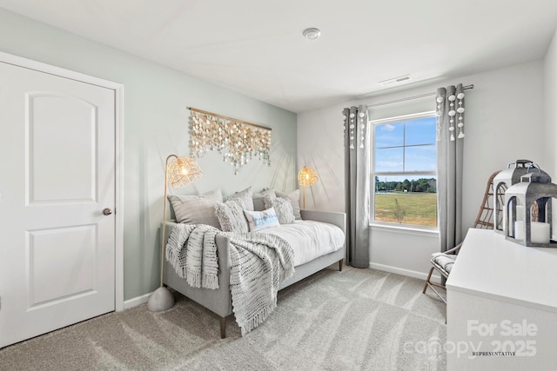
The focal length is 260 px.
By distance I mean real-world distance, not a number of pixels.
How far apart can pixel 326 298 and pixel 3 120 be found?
3.05 metres

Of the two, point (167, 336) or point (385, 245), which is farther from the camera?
point (385, 245)

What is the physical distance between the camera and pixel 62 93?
2053mm

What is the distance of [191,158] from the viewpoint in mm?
2936

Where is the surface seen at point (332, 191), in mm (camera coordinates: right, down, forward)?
(852, 95, 3998)

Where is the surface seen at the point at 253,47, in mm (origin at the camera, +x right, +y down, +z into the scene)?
(-224, -1251, 2307)

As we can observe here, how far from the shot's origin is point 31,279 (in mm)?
1931

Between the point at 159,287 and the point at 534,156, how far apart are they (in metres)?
3.99

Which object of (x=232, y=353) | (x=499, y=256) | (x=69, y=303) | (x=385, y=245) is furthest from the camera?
(x=385, y=245)

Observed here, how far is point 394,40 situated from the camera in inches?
86.1

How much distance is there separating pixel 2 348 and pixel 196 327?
51.5 inches

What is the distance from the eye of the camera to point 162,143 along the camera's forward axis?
2.68 metres

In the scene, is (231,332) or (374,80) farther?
(374,80)

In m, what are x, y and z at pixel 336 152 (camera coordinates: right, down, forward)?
(0.89, -0.51, 3.95)

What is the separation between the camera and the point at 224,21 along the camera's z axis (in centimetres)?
194

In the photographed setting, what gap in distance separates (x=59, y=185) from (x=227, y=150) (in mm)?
1731

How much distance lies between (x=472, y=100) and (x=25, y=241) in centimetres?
439

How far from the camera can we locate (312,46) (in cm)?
229

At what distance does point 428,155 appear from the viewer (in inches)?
129

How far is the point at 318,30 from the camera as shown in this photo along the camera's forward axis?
2039 mm

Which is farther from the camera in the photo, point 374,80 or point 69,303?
point 374,80

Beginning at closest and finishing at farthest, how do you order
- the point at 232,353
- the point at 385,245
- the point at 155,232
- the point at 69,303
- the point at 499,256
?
the point at 499,256
the point at 232,353
the point at 69,303
the point at 155,232
the point at 385,245

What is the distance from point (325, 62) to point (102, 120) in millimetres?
2168
